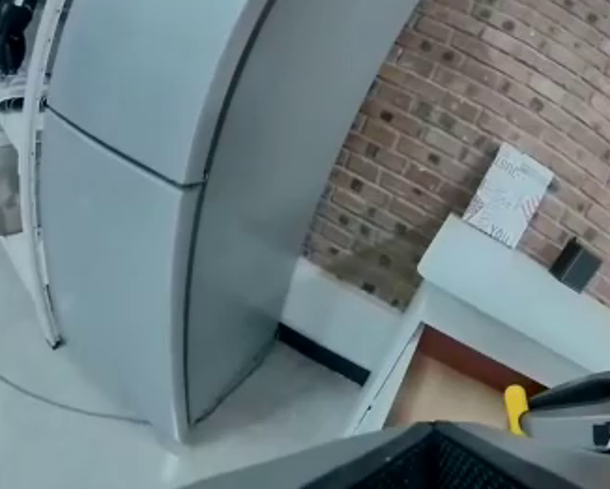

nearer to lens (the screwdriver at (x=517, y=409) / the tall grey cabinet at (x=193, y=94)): The screwdriver
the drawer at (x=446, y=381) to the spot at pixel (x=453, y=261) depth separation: 71 millimeters
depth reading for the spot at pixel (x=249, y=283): 750 millimeters
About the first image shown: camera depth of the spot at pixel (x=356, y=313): 1005 millimeters
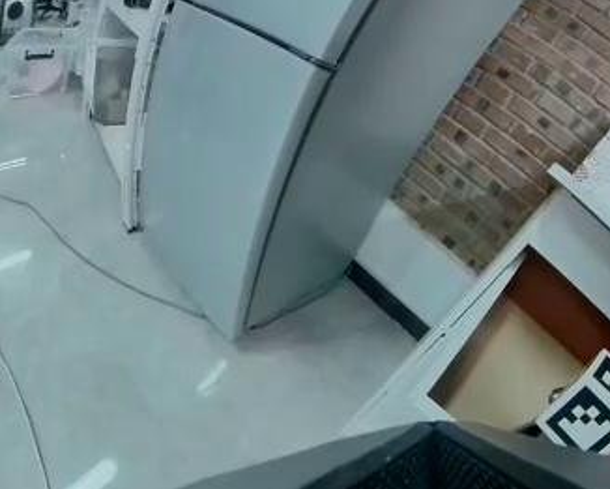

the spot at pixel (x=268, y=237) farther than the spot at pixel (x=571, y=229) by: 366 millimeters
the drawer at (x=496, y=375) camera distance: 307 millimeters
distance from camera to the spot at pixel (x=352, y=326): 951 millimeters
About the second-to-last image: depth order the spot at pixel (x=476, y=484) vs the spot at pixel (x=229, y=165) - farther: The spot at pixel (x=229, y=165)
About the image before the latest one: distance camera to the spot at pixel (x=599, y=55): 464 millimeters
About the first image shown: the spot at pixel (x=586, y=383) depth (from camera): 152 millimeters
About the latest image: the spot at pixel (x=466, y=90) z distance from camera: 739 millimeters
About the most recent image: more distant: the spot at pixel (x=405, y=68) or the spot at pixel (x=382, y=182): The spot at pixel (x=382, y=182)
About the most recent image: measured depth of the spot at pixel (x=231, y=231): 593 millimeters
